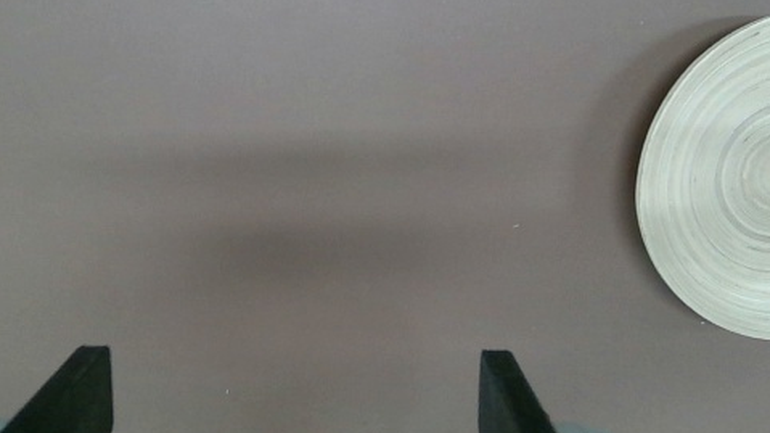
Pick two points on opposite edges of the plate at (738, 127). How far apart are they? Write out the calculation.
Real size ≈ 27.4 cm
Edge pixels: (741, 28), (741, 334)
Size in pixels = 334 - 28 = 306 px
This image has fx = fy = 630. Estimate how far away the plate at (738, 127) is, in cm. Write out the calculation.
Depth = focal length · real size / size in pixels = 630 · 27.4 / 306 = 56.4 cm
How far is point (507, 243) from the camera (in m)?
0.569
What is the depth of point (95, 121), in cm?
53.9
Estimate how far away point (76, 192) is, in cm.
54.9
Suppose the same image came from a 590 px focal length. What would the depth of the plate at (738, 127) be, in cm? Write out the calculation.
Depth = focal length · real size / size in pixels = 590 · 27.4 / 306 = 52.8 cm
